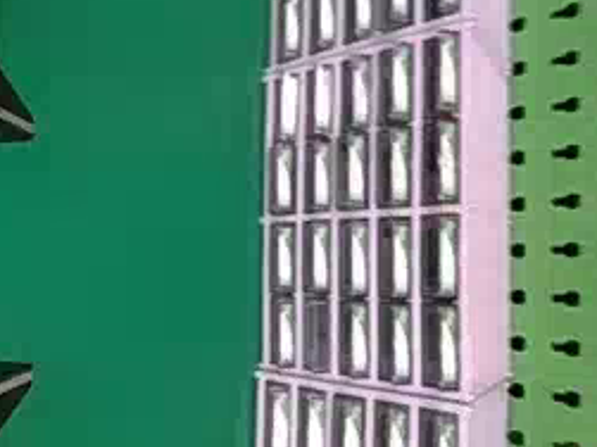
point-to-point distance the surface at [479, 348]–the surface at [372, 360]: 9.9 centimetres.
distant one of the surface at [288, 27], the surface at [174, 105]: The surface at [288, 27].
distance between the surface at [288, 27] and the surface at [174, 105]: 16.8 centimetres.
the surface at [89, 345] to the surface at [581, 108] dist: 52.8 centimetres.
the surface at [493, 398] depth value: 50.7 centimetres.
